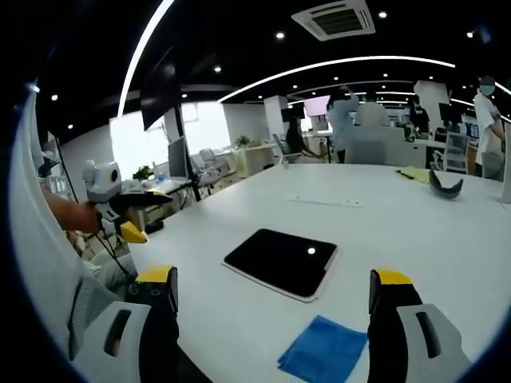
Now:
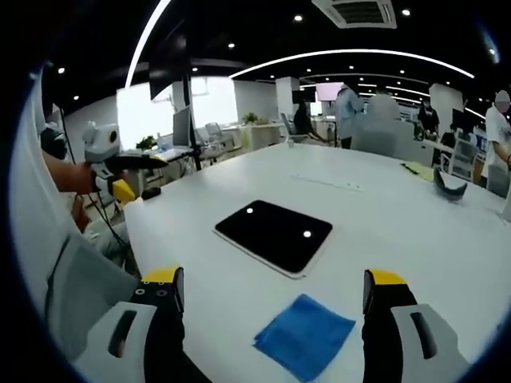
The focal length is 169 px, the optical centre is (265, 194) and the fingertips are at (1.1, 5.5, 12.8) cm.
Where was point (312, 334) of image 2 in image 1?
[331, 350]
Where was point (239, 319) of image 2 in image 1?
[259, 346]
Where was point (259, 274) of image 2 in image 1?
[272, 302]
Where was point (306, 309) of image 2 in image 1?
[323, 328]
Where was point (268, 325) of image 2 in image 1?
[289, 348]
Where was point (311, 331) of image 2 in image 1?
[330, 348]
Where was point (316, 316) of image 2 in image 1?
[333, 334]
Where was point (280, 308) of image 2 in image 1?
[298, 331]
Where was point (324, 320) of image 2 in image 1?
[341, 336]
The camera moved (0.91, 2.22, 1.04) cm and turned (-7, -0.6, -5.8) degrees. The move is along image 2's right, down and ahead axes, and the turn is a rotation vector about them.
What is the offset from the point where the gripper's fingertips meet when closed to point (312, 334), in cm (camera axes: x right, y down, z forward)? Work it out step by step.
Same point in image 1: (331, 350)
Lens distortion: too large to triangulate
Depth by eye ≈ 14.6 cm
Right of the camera ≈ 5.8 cm
Down from the camera ≈ 17.0 cm
Offset = (right, down, depth) − fingertips = (5.8, 17.0, 14.6) − (1.1, 5.5, 12.8) = (4.7, 11.5, 1.8) cm
Is that point where the fingertips would close? no
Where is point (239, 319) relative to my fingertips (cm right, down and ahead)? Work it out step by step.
Same point in image 1: (259, 346)
Lens distortion: too large to triangulate
Depth by eye ≈ 18.5 cm
Right of the camera ≈ -3.6 cm
Down from the camera ≈ 17.3 cm
Offset = (right, down, depth) − fingertips = (-3.6, 17.3, 18.5) − (1.1, 5.5, 12.8) = (-4.7, 11.8, 5.7) cm
Is that point where the fingertips would close? no
